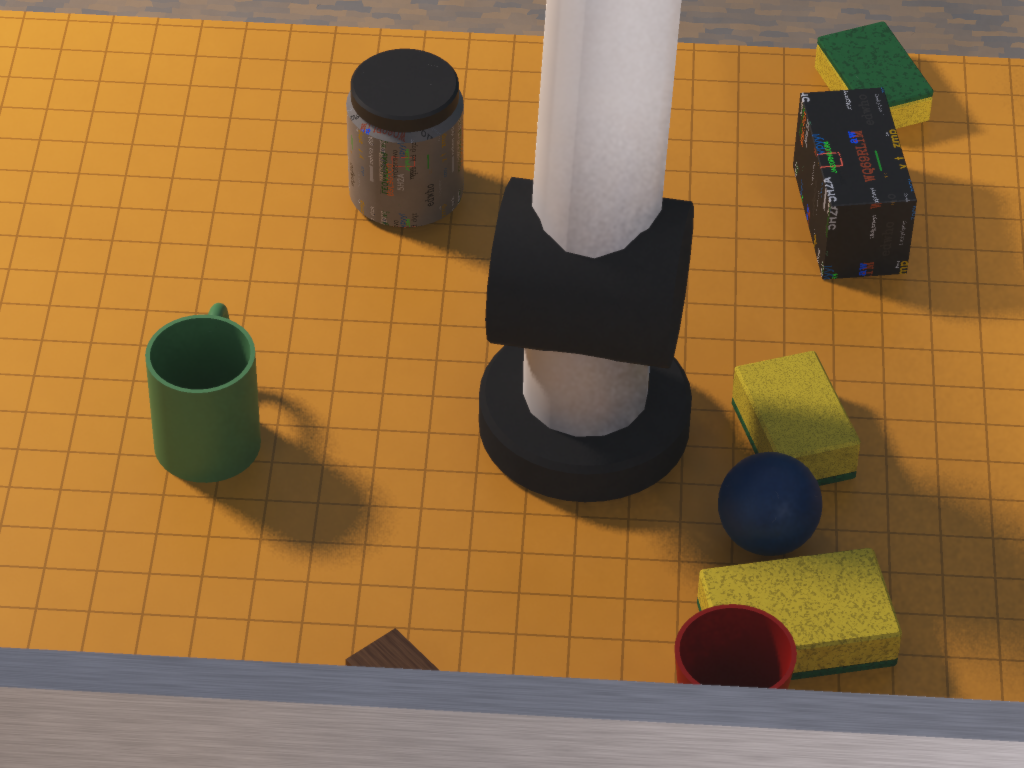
the sponge located at [797, 415] range from camera: 2.12 m
the jar located at [405, 138] depth value: 2.23 m
lens-to-spot at pixel [640, 429] distance: 2.11 m
viewer distance to the spot at pixel [575, 188]: 1.98 m
camera-to-ball located at [770, 503] distance: 2.04 m
